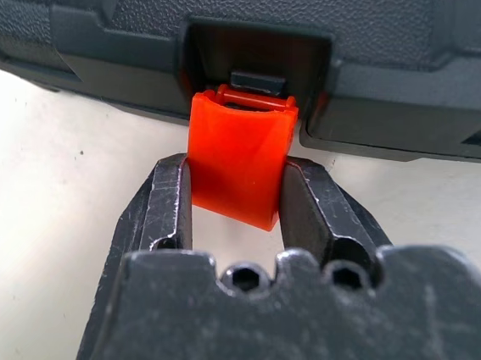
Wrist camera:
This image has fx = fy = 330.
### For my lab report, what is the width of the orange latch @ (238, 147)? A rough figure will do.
Something like 3 cm.

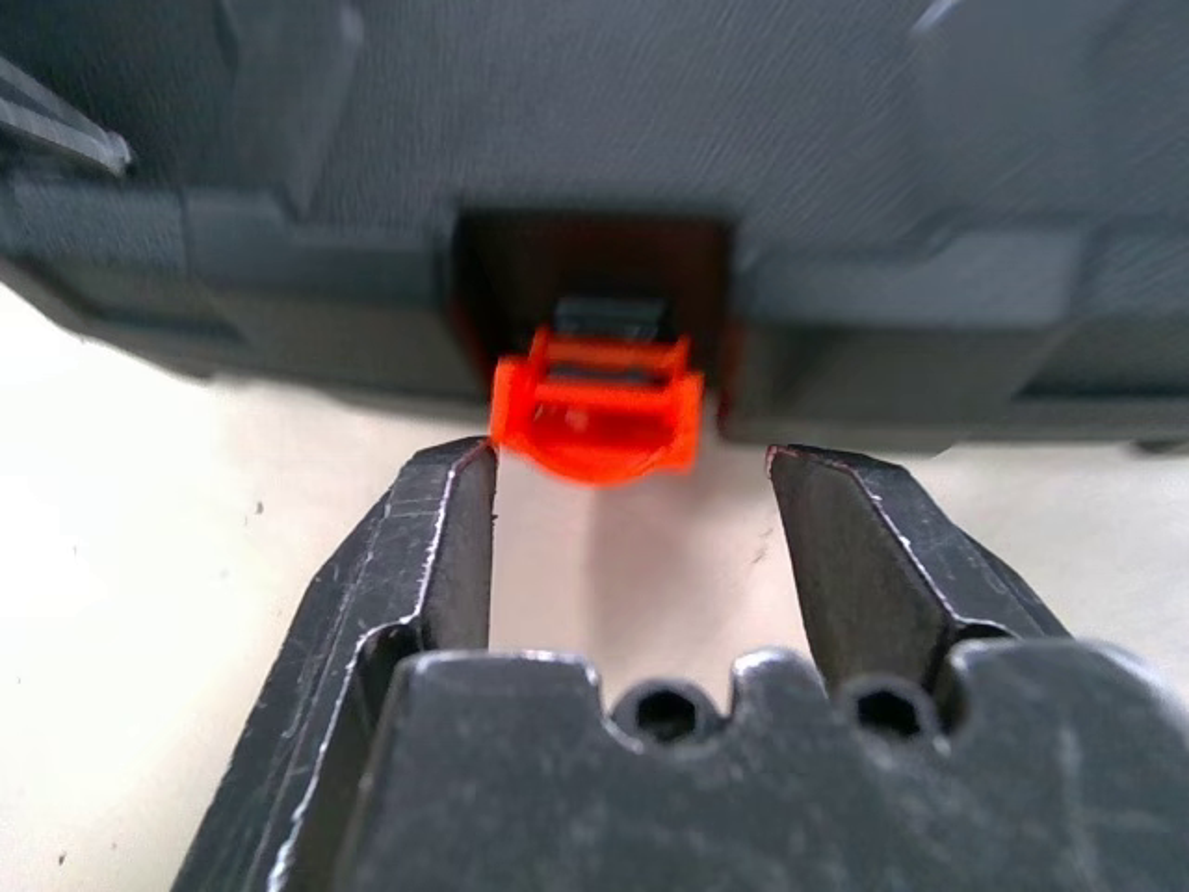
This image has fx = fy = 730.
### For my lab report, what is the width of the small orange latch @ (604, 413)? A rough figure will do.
Something like 3 cm.

